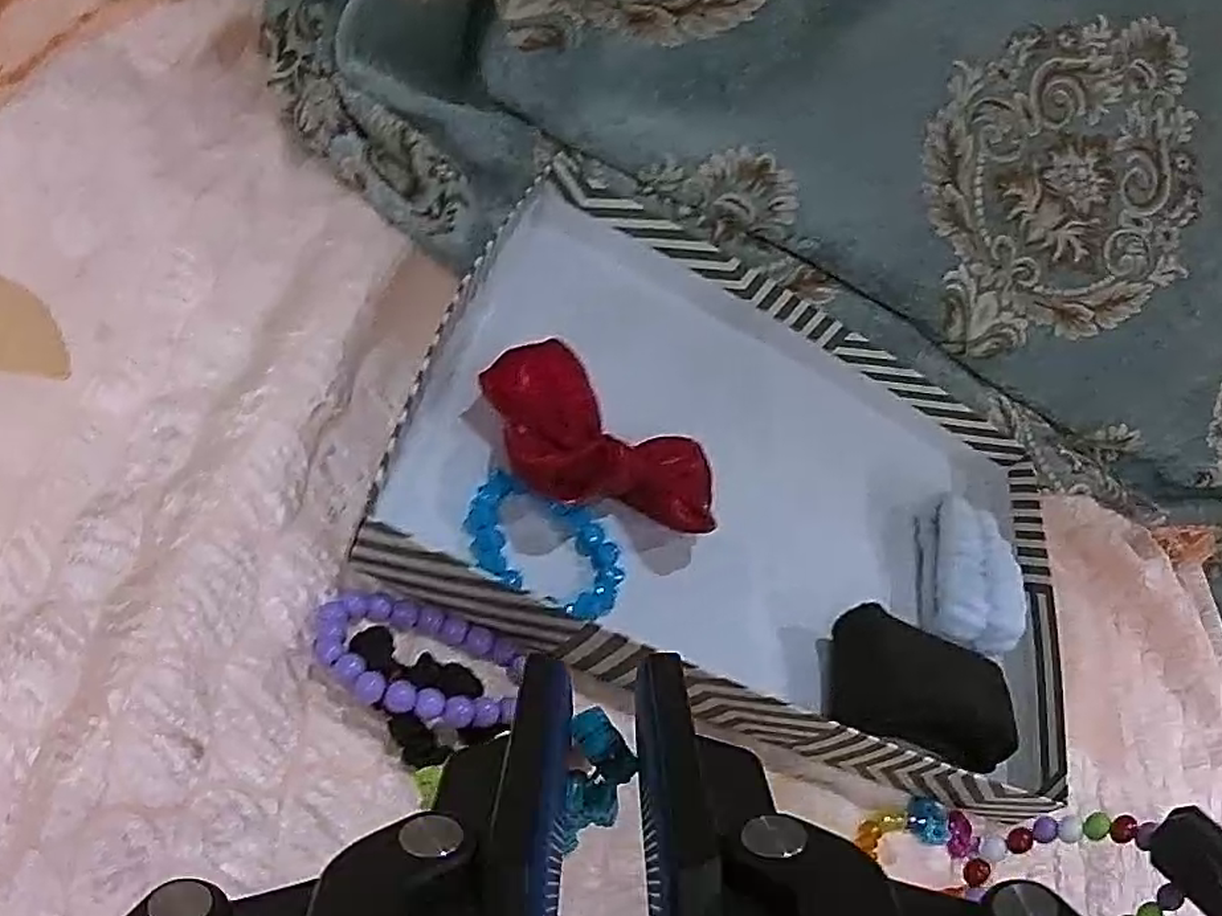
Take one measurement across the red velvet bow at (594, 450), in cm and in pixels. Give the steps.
Physical size: about 10.7 cm
Endpoints: (486, 369), (702, 531)
Apparent size = sqrt((702 - 486)^2 + (531 - 369)^2) = 270 px
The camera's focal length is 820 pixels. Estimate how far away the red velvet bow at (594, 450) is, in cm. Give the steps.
Distance from the camera = focal length * physical size / apparent size = 820 * 10.7 / 270 = 32.5 cm
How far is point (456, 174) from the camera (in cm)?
37.7
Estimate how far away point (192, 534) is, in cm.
22.5
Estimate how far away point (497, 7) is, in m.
0.372
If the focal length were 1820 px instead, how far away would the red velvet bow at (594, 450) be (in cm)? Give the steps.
Distance from the camera = focal length * physical size / apparent size = 1820 * 10.7 / 270 = 72.1 cm
